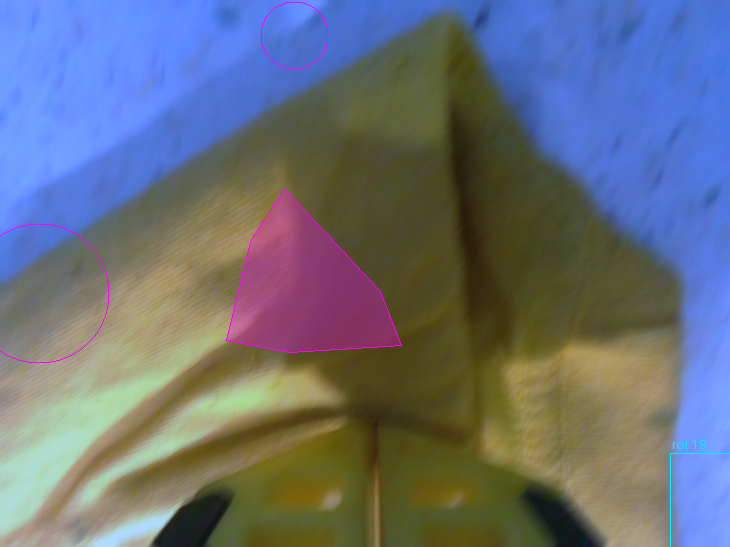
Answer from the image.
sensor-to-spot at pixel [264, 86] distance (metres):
0.079
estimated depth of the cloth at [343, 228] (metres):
0.081
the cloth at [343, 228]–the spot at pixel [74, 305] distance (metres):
0.056
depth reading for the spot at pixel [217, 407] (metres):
0.093
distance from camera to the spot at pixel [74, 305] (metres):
0.087
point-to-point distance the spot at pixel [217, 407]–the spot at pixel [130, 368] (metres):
0.019
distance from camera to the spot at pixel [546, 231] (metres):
0.075
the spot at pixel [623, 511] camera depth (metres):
0.088
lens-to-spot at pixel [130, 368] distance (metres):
0.091
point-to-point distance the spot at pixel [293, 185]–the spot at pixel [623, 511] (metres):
0.090
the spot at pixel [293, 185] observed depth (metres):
0.079
